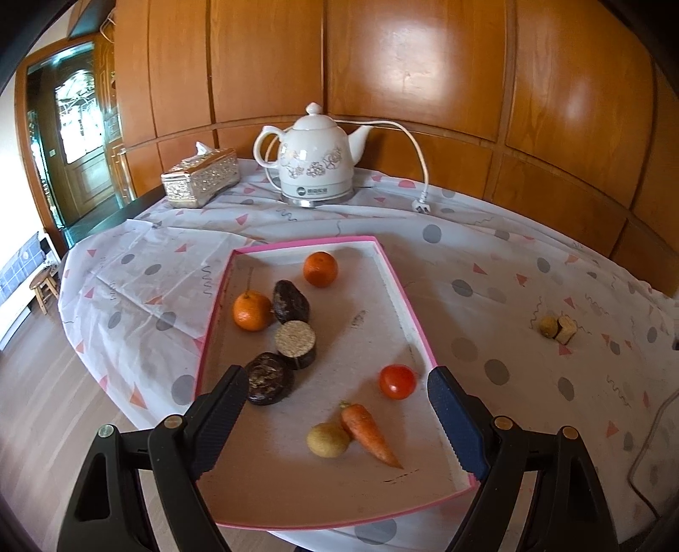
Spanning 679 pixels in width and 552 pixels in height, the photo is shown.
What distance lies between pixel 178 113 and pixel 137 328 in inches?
32.06

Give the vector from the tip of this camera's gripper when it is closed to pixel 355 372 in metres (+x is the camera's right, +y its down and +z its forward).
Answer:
(0.016, 0.032, 0.090)

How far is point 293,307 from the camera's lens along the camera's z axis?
0.228 m

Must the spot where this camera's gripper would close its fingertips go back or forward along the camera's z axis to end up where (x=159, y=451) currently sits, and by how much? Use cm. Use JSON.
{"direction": "back", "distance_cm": 7.8}

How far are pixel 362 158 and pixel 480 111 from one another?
28.9 centimetres

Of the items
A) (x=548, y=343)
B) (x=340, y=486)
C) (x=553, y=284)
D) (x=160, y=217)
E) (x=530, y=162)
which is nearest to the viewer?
(x=340, y=486)

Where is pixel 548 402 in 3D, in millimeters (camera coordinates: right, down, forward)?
(216, 109, 185)

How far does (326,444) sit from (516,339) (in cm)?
23.9

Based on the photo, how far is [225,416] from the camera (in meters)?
0.083

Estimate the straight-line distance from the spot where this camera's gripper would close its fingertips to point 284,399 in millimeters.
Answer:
97

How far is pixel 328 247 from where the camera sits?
333mm

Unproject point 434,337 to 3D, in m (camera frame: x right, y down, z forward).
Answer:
(0.099, 0.043, 0.251)

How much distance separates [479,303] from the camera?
0.288 metres

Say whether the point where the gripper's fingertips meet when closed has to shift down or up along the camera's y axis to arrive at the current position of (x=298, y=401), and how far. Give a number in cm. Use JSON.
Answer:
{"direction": "down", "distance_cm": 5.1}

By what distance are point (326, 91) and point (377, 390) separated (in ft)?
1.986

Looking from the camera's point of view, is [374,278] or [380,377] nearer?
[380,377]

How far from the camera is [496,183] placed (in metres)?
0.443

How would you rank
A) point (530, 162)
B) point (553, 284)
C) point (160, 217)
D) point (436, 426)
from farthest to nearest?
point (160, 217)
point (530, 162)
point (553, 284)
point (436, 426)

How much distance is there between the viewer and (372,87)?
417 millimetres

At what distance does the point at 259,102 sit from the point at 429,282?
62.3 cm

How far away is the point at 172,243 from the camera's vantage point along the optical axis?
0.400m

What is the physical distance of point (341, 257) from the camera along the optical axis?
339 mm

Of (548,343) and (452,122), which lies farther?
(452,122)

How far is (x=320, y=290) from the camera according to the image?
0.979ft

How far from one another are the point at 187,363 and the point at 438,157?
56.6 centimetres

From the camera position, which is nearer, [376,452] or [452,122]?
[376,452]

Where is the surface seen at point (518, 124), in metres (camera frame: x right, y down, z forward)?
(0.358, -0.339, 0.336)
